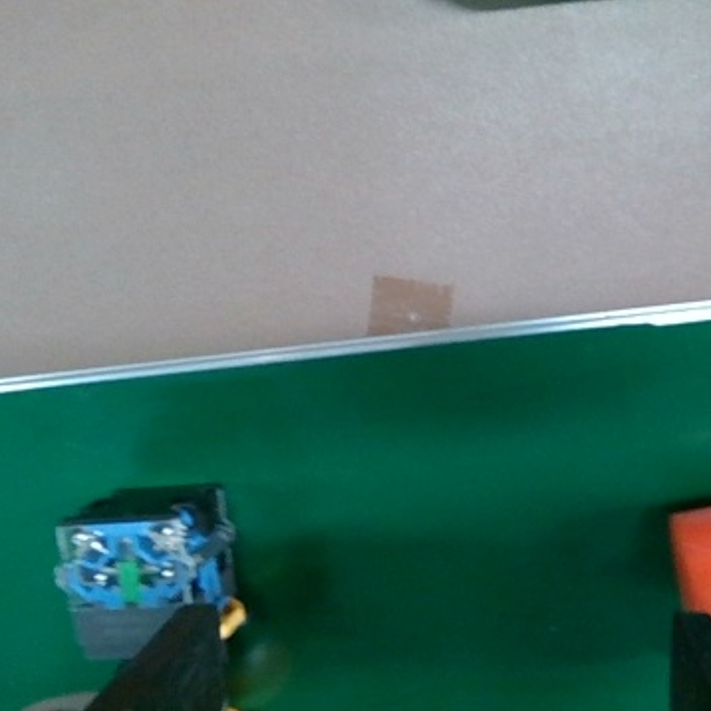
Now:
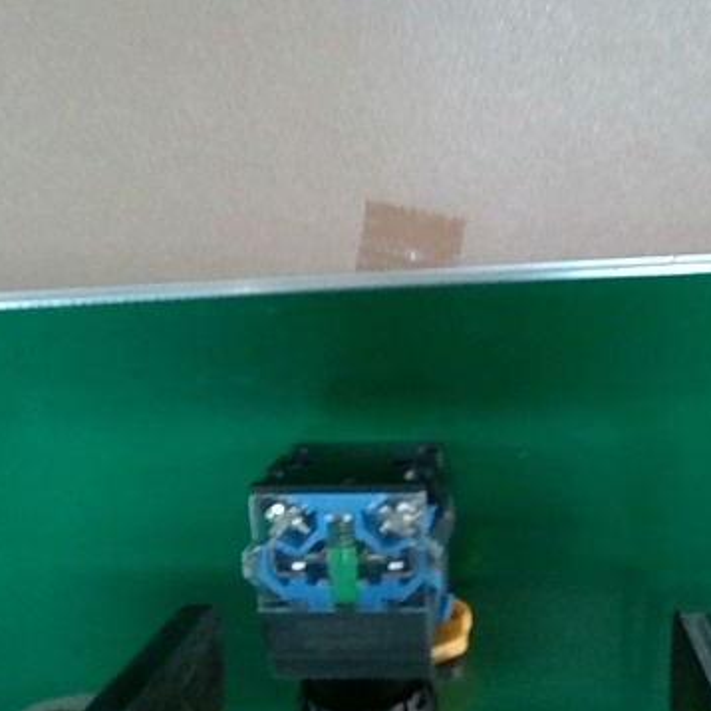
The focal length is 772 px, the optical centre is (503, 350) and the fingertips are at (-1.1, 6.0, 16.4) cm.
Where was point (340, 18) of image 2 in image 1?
[346, 136]
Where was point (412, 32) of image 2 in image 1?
[402, 143]
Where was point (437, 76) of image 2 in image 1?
[424, 175]
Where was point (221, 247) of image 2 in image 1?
[259, 319]
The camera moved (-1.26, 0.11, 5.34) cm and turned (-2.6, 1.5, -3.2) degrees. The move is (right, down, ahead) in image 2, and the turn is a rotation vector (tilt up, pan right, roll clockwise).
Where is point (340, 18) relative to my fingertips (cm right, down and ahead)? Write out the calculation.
In image 1: (346, 136)
Lens distortion: small
Corrected for the turn = (346, 136) rotated by (2.6, -1.5, 3.2) degrees = (336, 87)
Shift in y = 87 - 18 = 69 px
Pixels from centre = 87 - 350 = -263 px
Depth = (focal length × move down - pixels from centre × move ahead) / shift = (772 × 0.11 - (-263) × 5.34) / 69 = (84.92 - (-1404.42)) / 69 = 1489.34 / 69 = 21.6 cm
Right of the camera = (x - centre x) × depth / focal length = (340 - 503) × 21.6 / 772 = -4.6 cm
Down from the camera = (y - centre y) × depth / focal length = (18 - 350) × 21.6 / 772 = -9.3 cm
From the fingertips = (right, down, depth) - fingertips = (-4.6, -9.3, 21.6) - (-1.1, 6.0, 16.4) = (-3.5, -15.3, 5.2) cm
Would the fingertips close on that exact spot? no
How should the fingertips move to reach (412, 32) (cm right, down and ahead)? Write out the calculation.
In image 1: (402, 143)
Lens distortion: small
Corrected for the turn = (402, 143) rotated by (2.6, -1.5, 3.2) degrees = (393, 98)
Shift in y = 98 - 32 = 66 px
Pixels from centre = 98 - 350 = -252 px
Depth = (focal length × move down - pixels from centre × move ahead) / shift = (772 × 0.11 - (-252) × 5.34) / 66 = (84.92 - (-1345.68)) / 66 = 1430.6 / 66 = 21.7 cm
Right of the camera = (x - centre x) × depth / focal length = (412 - 503) × 21.7 / 772 = -2.6 cm
Down from the camera = (y - centre y) × depth / focal length = (32 - 350) × 21.7 / 772 = -8.9 cm
From the fingertips = (right, down, depth) - fingertips = (-2.6, -8.9, 21.7) - (-1.1, 6.0, 16.4) = (-1.5, -14.9, 5.3) cm
Would the fingertips close on that exact spot? no
